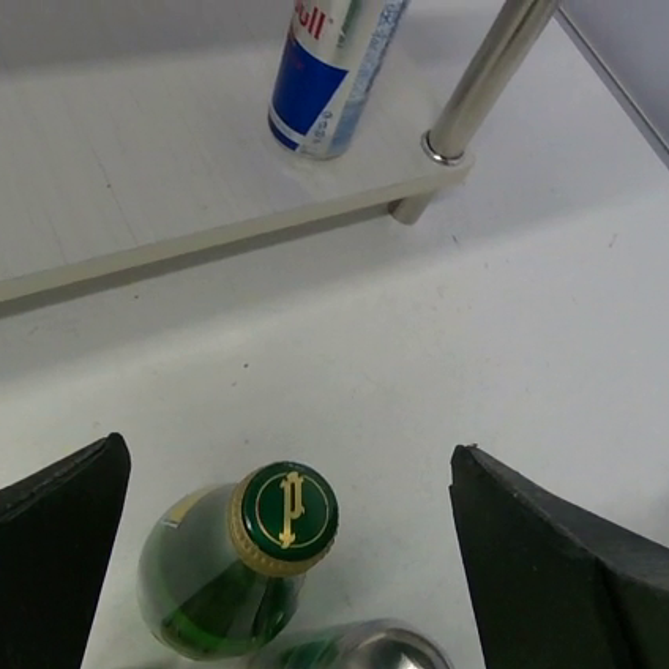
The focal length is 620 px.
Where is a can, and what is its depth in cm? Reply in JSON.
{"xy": [336, 38], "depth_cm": 29.6}
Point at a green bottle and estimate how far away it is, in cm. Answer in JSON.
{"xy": [284, 527], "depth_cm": 14.9}
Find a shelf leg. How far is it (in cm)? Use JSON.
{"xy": [463, 103], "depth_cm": 36.3}
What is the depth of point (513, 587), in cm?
10.4
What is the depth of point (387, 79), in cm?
41.5
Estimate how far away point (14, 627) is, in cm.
9.5
